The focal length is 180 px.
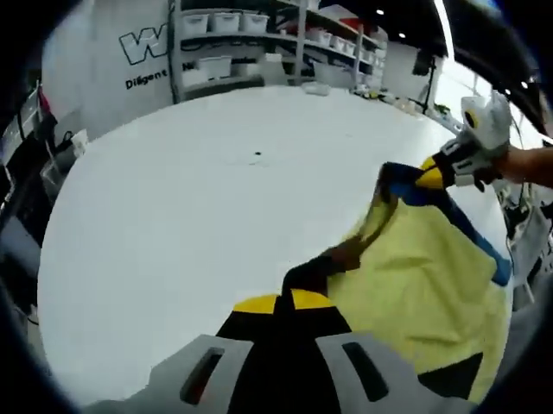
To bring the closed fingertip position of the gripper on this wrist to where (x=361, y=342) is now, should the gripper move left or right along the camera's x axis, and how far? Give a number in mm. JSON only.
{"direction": "right", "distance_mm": 33}

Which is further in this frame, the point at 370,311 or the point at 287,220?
the point at 287,220

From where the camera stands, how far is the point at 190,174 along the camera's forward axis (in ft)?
0.81

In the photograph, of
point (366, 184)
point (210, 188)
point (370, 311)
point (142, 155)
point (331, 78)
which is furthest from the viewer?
point (331, 78)

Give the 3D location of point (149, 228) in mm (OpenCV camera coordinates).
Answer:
(-151, 25, 173)

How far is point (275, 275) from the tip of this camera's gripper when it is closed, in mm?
30

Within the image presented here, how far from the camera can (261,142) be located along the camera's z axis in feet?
1.06

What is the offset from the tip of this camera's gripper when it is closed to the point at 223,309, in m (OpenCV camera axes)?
(-0.043, 0.032, 0.002)

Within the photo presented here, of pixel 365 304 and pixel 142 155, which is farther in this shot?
pixel 142 155

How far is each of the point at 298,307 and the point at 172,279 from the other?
4.80 inches

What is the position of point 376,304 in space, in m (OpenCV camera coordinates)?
(0.085, 0.087, 0.130)

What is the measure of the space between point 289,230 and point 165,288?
0.14 m

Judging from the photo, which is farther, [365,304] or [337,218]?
[337,218]

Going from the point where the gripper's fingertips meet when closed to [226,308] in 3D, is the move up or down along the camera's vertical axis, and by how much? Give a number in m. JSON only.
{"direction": "down", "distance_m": 0.032}

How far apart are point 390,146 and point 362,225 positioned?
32.2 cm

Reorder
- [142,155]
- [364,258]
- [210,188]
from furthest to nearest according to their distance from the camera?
1. [142,155]
2. [210,188]
3. [364,258]

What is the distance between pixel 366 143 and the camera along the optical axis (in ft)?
1.22

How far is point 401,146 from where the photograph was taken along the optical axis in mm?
405

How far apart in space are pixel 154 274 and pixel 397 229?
10.59 inches

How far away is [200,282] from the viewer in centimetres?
14.0

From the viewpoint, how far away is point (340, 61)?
270.1 cm

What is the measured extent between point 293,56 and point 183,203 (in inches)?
125.10

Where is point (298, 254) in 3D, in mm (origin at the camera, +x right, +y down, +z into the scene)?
(17, 45, 169)

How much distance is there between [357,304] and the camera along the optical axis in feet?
0.43

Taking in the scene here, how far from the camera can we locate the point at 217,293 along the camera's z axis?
13.5 centimetres

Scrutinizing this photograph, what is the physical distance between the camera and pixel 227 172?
0.25m

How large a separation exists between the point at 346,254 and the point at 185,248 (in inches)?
6.06
